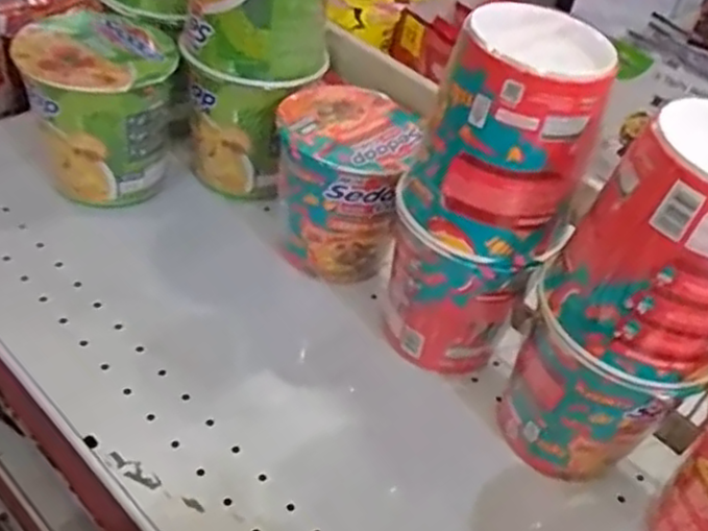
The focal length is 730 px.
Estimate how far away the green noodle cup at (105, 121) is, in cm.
54.2
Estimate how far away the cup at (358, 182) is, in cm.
53.5
